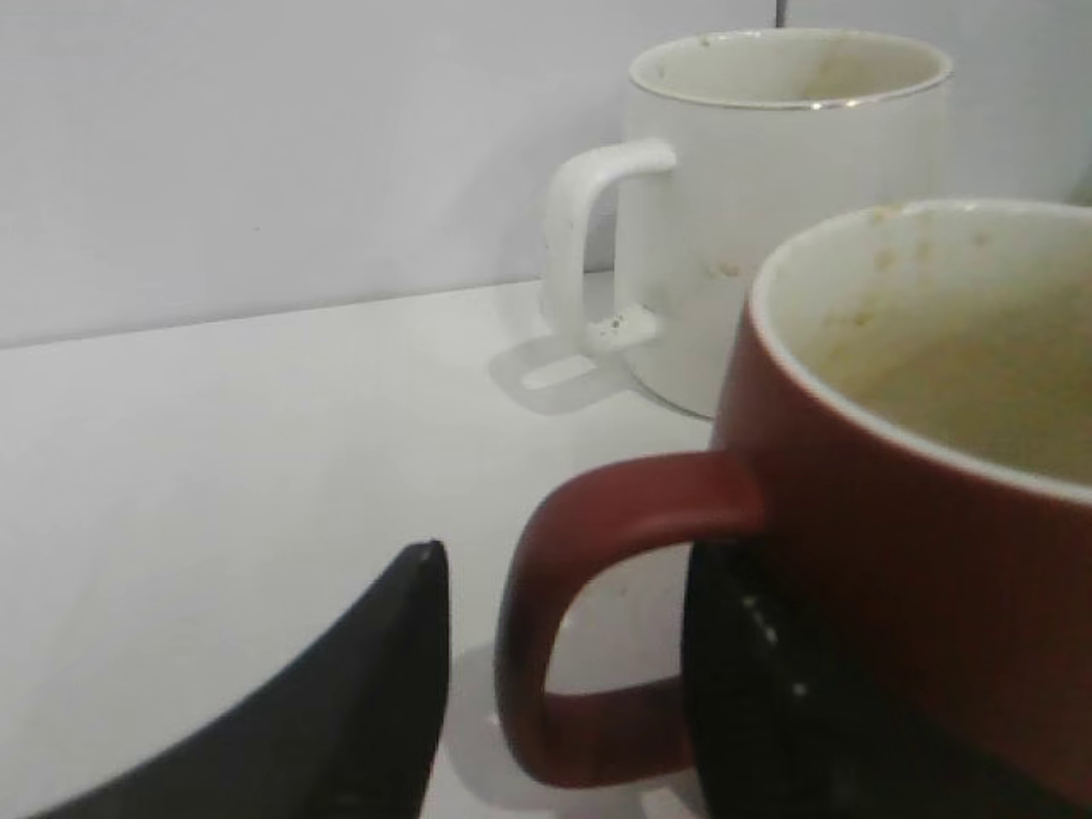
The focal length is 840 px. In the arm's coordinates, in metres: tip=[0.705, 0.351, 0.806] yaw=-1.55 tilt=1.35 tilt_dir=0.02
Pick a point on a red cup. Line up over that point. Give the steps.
Red cup: pixel (939, 555)
Spot straight below the gripper: (565, 629)
Gap right in the image ~ 0.036 m
Gap up in the image ~ -0.022 m (measured in the arm's xy plane; from this camera angle, the point appears above the landing spot)
Image right, in the arm's axes = (cos(yaw), sin(yaw)) = (cos(-1.55), sin(-1.55)) = (0.021, -1.000)
Image up, in the arm's axes = (-sin(yaw), cos(yaw)) = (1.000, 0.021)
Move = gap right * image right + gap up * image up = 0.036 * (0.021, -1.000) + (-0.022) * (1.000, 0.021) = (-0.021, -0.036) m
New position = tip + move = (0.705, 0.351) + (-0.021, -0.036) = (0.684, 0.315) m
Length of the move = sqrt((-0.021)**2 + (-0.036)**2) = 0.042 m
Lined up before moving (within 0.02 m)? 0.042 >= 0.02, so no
